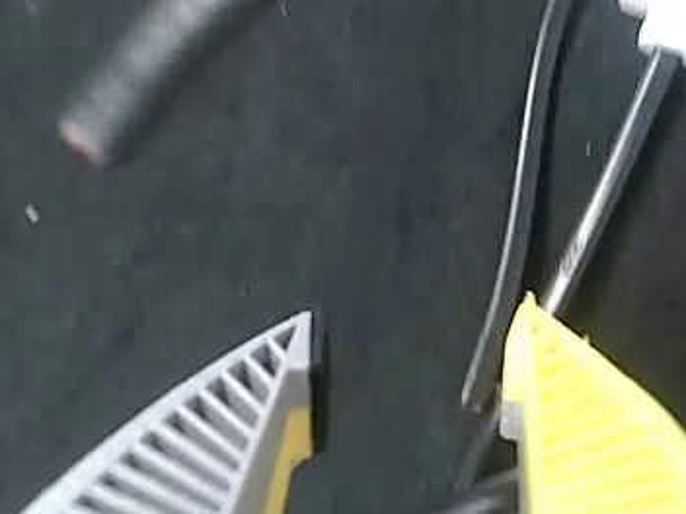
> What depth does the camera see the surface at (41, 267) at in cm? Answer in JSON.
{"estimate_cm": 18.8}
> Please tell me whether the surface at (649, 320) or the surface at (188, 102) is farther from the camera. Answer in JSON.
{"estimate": "surface at (188, 102)"}
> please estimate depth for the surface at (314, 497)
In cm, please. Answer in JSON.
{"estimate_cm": 16.3}
